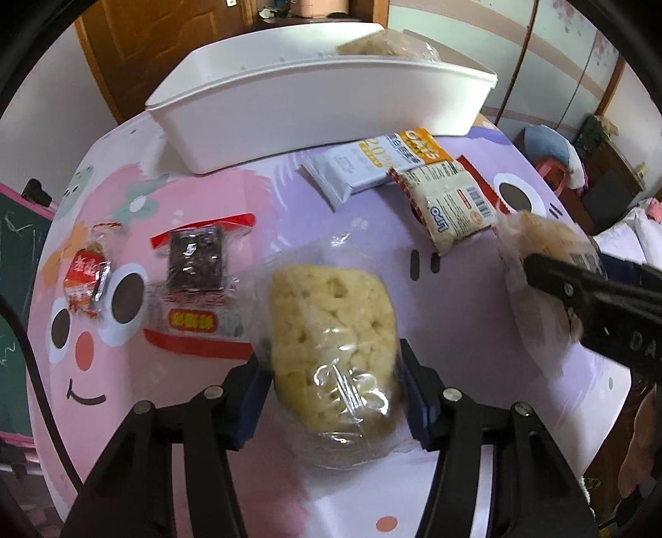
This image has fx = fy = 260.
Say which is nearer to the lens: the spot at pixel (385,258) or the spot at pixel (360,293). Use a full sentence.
Between the spot at pixel (385,258) and the spot at pixel (360,293), the one closer to the camera is the spot at pixel (360,293).
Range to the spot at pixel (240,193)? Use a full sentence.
The spot at pixel (240,193) appears at a camera distance of 18.8 centimetres.
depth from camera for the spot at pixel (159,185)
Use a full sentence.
The camera sees the spot at pixel (159,185) at a depth of 20.1 centimetres.
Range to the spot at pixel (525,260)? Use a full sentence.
The distance between the camera and the spot at pixel (525,260) comes out to 11.2 centimetres.
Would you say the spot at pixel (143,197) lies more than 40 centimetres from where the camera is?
no
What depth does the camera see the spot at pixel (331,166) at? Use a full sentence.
The distance between the lens and the spot at pixel (331,166) is 17.1 centimetres.
